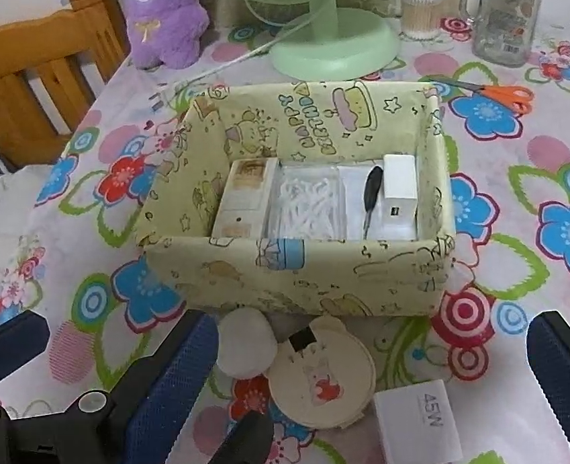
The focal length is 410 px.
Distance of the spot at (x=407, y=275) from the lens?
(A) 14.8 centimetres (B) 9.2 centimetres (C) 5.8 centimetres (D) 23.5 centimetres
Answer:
D
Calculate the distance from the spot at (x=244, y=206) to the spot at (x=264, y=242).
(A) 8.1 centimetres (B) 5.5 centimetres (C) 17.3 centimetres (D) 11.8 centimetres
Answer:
D
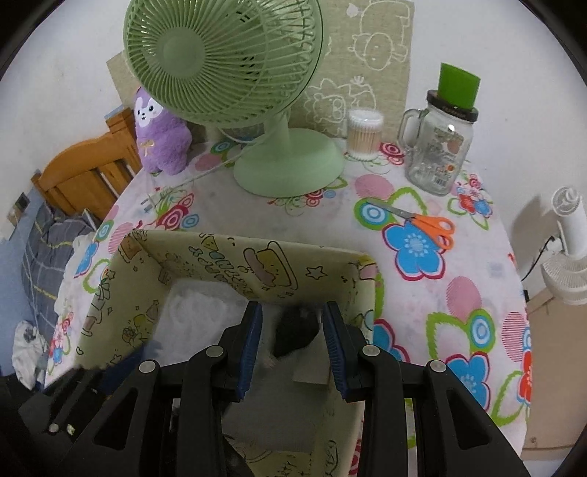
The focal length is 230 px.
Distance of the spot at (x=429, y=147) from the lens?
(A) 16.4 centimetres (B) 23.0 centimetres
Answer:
B
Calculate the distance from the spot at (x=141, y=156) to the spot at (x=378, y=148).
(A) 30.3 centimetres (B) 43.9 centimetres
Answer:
B
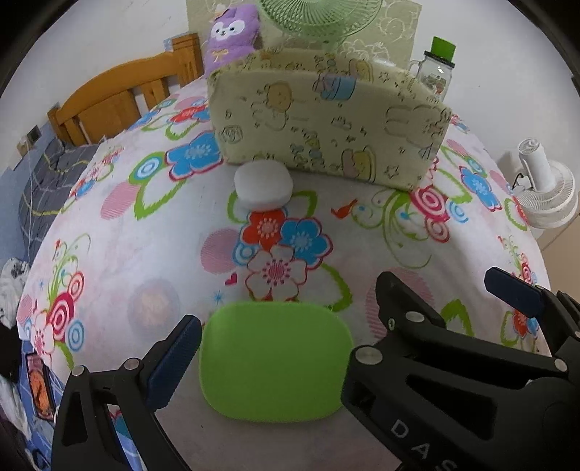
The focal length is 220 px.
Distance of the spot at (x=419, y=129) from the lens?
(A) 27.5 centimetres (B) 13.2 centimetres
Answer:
B
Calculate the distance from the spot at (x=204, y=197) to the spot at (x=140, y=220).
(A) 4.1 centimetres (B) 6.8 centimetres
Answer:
B
